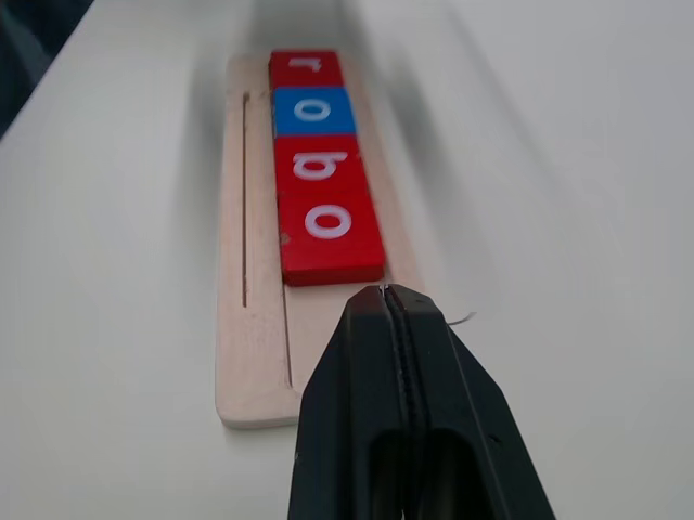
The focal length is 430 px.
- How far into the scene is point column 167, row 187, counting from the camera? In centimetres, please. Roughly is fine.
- 18 cm
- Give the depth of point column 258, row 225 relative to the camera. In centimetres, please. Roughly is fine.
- 16 cm
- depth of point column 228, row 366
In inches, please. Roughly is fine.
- 5 in
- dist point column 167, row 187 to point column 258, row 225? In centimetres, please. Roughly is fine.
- 5 cm
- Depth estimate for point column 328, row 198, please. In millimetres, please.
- 155 mm
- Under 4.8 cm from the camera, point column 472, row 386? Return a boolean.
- false
